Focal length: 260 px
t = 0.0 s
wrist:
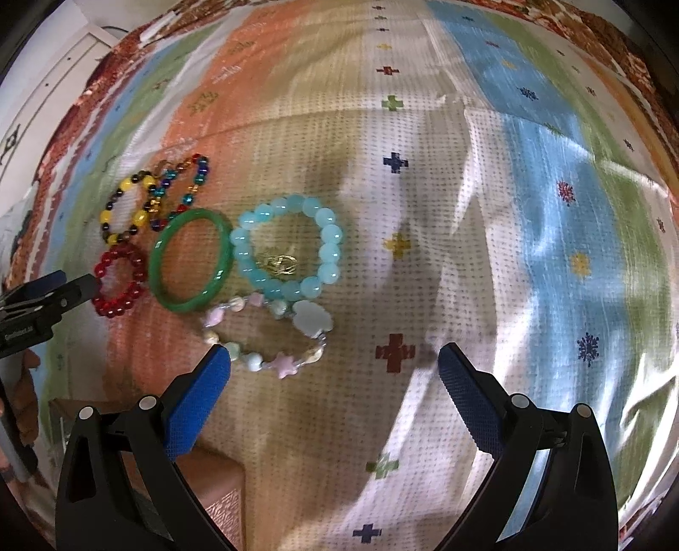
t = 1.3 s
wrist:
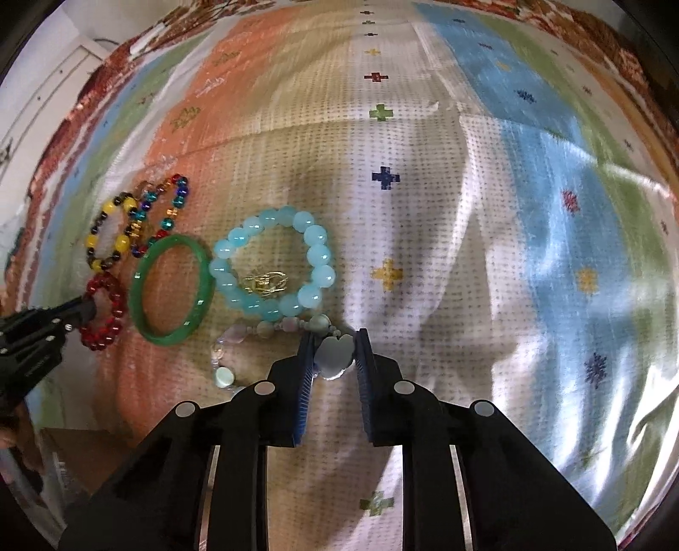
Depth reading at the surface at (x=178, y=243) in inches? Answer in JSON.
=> {"answer_in": 6.0}
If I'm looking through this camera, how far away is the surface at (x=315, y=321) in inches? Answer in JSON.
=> {"answer_in": 4.9}
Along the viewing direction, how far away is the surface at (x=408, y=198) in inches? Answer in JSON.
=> {"answer_in": 5.4}
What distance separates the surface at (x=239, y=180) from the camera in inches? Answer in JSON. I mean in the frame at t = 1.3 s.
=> {"answer_in": 6.2}
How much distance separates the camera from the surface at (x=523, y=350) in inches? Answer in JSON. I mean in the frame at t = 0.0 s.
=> {"answer_in": 4.5}
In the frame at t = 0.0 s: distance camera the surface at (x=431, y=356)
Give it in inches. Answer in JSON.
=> {"answer_in": 4.7}
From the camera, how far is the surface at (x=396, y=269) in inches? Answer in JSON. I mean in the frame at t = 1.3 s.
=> {"answer_in": 5.0}
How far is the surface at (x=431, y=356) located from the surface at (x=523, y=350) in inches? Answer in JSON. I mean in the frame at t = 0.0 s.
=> {"answer_in": 2.2}
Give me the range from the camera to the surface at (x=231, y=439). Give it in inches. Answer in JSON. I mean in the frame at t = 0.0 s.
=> {"answer_in": 4.9}
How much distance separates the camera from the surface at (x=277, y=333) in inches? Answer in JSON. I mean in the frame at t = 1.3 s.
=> {"answer_in": 5.0}
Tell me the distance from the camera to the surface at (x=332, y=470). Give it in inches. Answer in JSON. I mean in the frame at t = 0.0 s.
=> {"answer_in": 4.3}
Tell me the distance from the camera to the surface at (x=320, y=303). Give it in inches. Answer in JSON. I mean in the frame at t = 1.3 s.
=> {"answer_in": 5.1}
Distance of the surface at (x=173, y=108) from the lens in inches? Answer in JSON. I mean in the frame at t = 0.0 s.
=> {"answer_in": 8.5}
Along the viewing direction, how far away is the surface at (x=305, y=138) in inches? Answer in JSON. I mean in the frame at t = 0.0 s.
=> {"answer_in": 6.6}
